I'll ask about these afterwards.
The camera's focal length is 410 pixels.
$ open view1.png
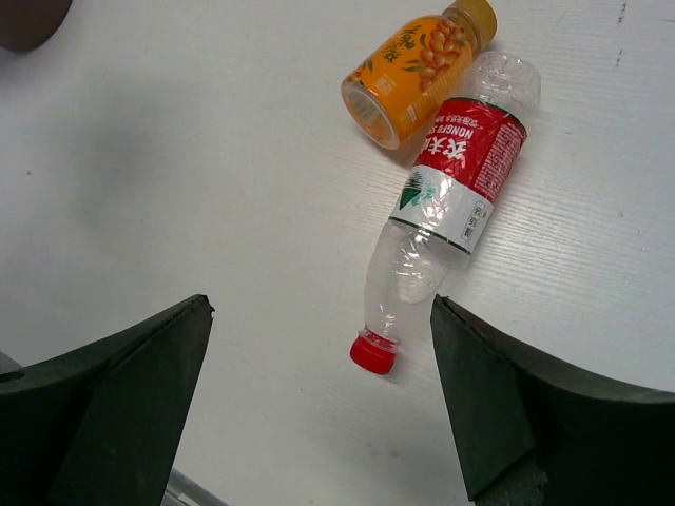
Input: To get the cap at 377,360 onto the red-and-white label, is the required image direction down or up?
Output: Up
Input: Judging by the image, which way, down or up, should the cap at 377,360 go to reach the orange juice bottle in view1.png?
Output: Up
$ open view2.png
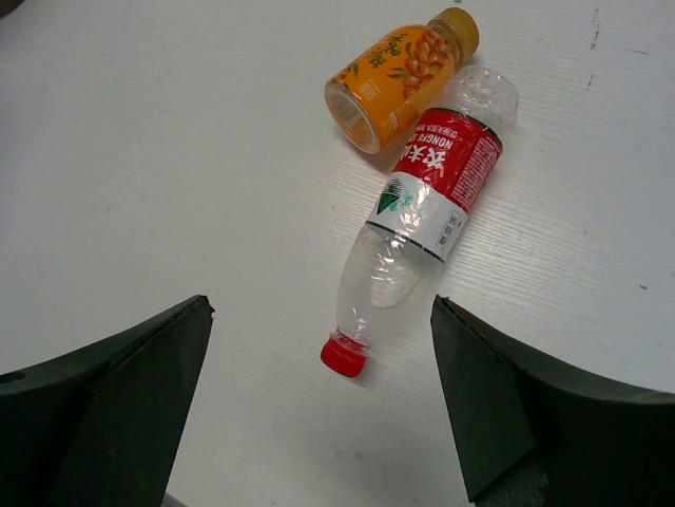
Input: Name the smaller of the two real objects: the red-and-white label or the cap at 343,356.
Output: The cap
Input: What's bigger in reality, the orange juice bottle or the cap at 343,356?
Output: The orange juice bottle
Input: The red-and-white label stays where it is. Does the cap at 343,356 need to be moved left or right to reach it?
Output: Right
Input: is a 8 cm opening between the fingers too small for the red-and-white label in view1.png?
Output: No
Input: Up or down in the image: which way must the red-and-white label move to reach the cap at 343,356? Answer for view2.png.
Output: Down
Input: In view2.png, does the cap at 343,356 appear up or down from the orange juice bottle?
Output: Down
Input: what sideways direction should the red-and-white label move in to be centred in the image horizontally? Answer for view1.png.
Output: Left
